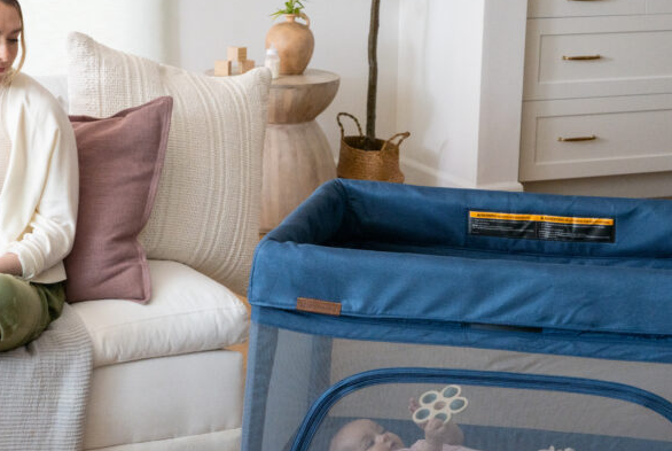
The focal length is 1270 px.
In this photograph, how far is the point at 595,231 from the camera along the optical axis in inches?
92.2

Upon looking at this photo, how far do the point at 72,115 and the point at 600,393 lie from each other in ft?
4.60

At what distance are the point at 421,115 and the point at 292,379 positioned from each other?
10.1 ft

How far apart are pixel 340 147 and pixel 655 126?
1.22m

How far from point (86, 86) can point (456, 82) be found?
7.14ft

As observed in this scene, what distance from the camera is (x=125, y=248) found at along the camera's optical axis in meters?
2.61

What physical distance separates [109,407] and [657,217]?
3.59 ft

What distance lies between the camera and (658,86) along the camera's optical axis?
4862mm

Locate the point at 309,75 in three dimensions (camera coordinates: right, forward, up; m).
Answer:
(-0.09, 4.40, 0.51)

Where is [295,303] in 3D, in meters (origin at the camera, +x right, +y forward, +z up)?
(-0.06, 1.92, -0.12)

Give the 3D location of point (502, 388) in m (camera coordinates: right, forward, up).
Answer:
(0.25, 1.90, -0.25)

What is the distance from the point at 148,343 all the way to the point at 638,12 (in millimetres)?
2918

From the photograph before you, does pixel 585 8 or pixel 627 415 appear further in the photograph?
pixel 585 8

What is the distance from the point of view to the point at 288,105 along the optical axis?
420 cm

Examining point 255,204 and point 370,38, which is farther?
point 370,38

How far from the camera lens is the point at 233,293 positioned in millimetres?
2845

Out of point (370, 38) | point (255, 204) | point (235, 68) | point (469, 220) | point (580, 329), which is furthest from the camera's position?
point (370, 38)

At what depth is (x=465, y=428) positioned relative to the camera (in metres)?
1.93

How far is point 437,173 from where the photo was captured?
4.88 m

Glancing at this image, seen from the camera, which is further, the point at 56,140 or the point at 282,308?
the point at 56,140

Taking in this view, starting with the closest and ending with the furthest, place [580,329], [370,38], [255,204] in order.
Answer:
[580,329] < [255,204] < [370,38]

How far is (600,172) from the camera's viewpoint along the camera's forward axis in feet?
15.9

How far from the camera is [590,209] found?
234 cm
